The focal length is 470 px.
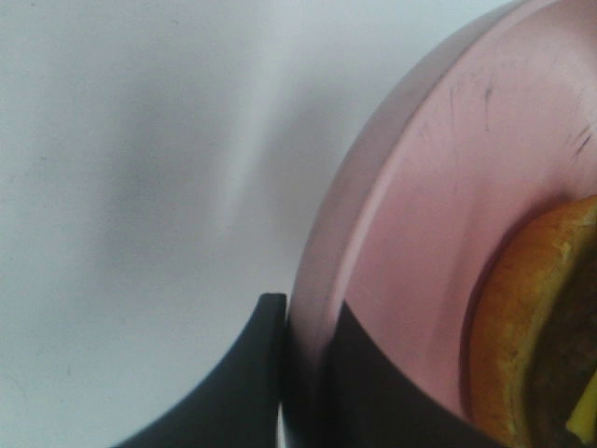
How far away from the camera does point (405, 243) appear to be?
13.3 cm

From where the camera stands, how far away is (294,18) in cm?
23.4

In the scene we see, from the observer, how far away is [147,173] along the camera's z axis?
0.196 m

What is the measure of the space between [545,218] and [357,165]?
0.091 meters

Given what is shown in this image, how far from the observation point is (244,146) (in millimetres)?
222

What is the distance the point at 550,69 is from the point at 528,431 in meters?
0.106

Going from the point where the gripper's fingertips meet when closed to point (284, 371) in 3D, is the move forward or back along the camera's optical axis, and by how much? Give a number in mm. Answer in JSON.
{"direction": "back", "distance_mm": 25}

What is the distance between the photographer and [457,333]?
0.499 ft

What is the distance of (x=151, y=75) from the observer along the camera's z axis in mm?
195

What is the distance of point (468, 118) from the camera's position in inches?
5.18

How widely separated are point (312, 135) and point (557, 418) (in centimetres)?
16.2

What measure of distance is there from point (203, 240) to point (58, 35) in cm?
9.9

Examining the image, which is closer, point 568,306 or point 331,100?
point 568,306

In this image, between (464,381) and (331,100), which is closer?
(464,381)

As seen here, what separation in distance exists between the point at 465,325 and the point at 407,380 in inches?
3.32

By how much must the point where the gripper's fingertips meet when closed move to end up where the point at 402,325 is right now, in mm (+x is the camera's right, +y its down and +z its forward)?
(30, 4, 18)

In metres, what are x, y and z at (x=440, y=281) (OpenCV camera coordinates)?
(0.044, 0.023, 0.145)

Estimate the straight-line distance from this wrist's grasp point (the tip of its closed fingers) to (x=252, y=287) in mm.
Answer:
111

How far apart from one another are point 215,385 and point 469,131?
0.325ft

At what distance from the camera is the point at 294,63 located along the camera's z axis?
0.236 m

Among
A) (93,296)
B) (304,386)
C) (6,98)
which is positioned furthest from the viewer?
(93,296)

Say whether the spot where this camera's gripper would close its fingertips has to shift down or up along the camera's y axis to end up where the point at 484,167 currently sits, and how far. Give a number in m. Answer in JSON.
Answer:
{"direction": "up", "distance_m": 0.043}

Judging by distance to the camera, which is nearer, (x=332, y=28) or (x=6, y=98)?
(x=6, y=98)

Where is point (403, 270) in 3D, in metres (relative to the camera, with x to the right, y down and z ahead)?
(0.030, 0.019, 0.135)

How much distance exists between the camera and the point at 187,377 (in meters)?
0.211

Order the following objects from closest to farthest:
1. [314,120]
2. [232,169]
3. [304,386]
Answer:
[304,386], [232,169], [314,120]

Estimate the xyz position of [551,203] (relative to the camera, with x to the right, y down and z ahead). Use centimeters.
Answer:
(8.6, -0.1, 16.0)
